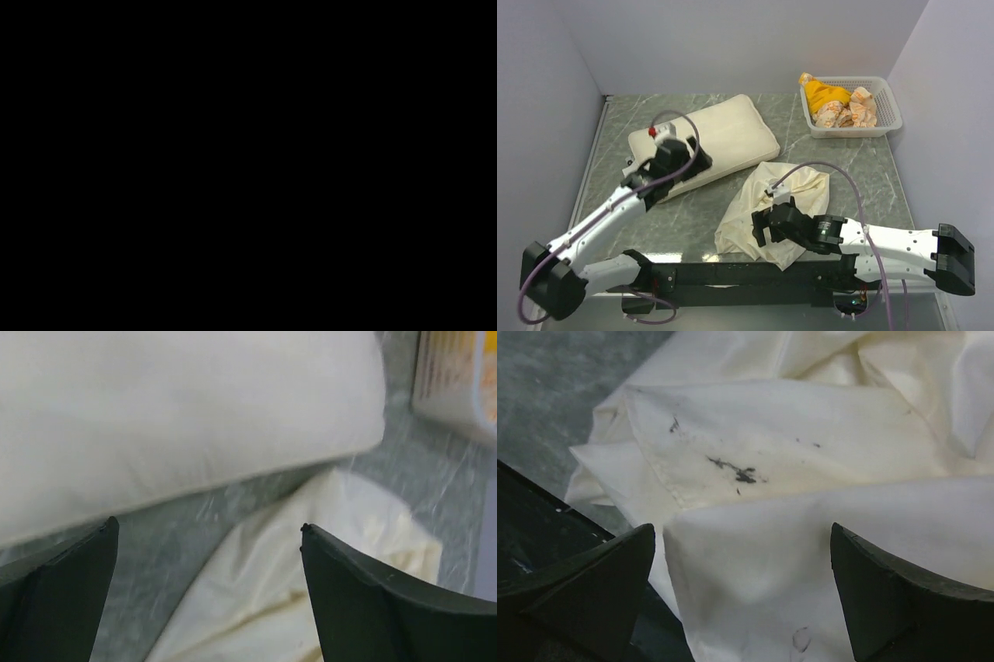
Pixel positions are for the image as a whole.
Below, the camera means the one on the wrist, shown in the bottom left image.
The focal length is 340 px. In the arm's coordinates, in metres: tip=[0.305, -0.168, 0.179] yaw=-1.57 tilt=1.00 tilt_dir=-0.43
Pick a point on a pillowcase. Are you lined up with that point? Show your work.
Pillowcase: at (293, 592)
Going straight down, the gripper lands at: (136, 512)
Error right in the picture ≈ 0.183 m
Error up in the picture ≈ -0.093 m
Picture right, in the arm's axes = (cos(yaw), sin(yaw)) = (cos(-1.57), sin(-1.57)) = (0.001, -1.000)
Picture up, in the arm's axes = (-sin(yaw), cos(yaw)) = (1.000, 0.001)
Move = error right · picture right + error up · picture up = 0.183 · (0.001, -1.000) + (-0.093) · (1.000, 0.001) = (-0.093, -0.183) m
Goal = tip + move = (0.305, -0.168) + (-0.093, -0.183) = (0.212, -0.351) m
Length of the move = √((-0.093)² + (-0.183)²) = 0.205 m
Lined up (within 0.02 m)? 0.205 ≥ 0.02, so no
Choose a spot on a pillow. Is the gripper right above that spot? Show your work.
Pillow: at (155, 392)
Going straight down, the gripper lands at: (136, 512)
Error right in the picture ≈ 0.008 m
Error up in the picture ≈ 0.081 m
Picture right, in the arm's axes = (cos(yaw), sin(yaw)) = (cos(-1.57), sin(-1.57)) = (0.001, -1.000)
Picture up, in the arm's axes = (-sin(yaw), cos(yaw)) = (1.000, 0.001)
Move = error right · picture right + error up · picture up = 0.008 · (0.001, -1.000) + 0.081 · (1.000, 0.001) = (0.081, -0.008) m
Goal = tip + move = (0.305, -0.168) + (0.081, -0.008) = (0.386, -0.176) m
Length of the move = √(0.081² + (-0.008)²) = 0.081 m
Lined up (within 0.02 m)? 0.081 ≥ 0.02, so no
